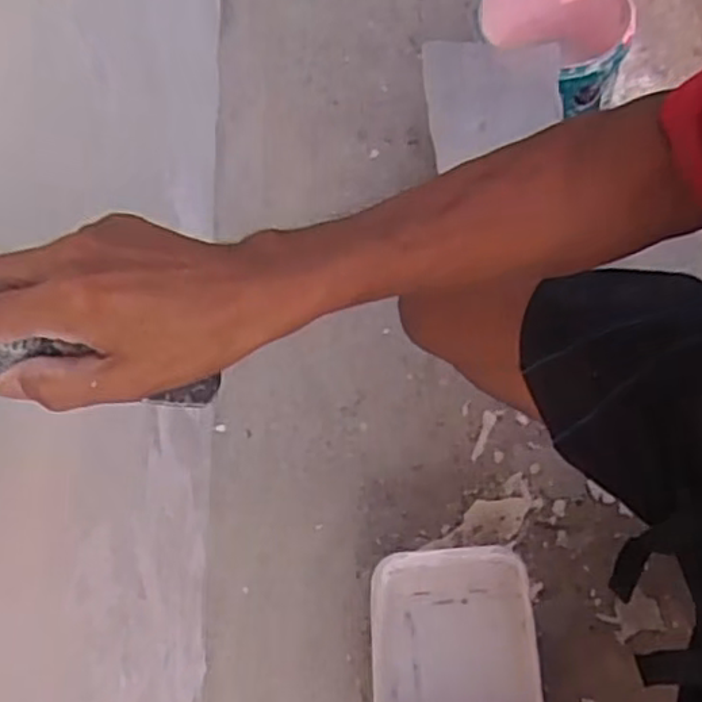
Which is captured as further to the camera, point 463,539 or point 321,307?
point 463,539

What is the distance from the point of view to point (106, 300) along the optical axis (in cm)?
34.5

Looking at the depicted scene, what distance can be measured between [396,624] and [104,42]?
0.586m

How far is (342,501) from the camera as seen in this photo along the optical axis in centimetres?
83.5

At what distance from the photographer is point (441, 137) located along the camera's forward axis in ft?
2.565

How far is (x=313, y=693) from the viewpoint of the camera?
0.751 meters

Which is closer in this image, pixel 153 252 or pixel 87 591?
pixel 153 252

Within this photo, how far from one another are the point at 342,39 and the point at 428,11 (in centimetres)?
11.7

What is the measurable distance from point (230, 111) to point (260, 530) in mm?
546

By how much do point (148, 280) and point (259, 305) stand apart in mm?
47

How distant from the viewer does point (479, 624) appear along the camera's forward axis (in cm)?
75.4

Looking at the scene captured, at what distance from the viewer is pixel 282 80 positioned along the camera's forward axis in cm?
110.7

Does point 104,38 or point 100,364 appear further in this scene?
point 104,38

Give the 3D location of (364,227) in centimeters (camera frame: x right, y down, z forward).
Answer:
(0.7, -5.7, 39.2)

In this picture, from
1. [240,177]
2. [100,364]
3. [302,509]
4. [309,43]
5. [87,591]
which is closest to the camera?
[100,364]

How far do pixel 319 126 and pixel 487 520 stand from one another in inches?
21.68

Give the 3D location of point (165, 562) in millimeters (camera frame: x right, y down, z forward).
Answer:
(-161, 184, 720)

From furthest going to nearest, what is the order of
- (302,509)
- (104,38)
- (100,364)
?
(302,509), (104,38), (100,364)

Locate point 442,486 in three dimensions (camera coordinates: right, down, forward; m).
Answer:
(0.093, 0.137, 0.827)

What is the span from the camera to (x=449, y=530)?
805mm

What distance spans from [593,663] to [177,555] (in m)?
0.392

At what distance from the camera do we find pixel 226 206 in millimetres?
980

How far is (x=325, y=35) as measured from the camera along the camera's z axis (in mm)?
1127
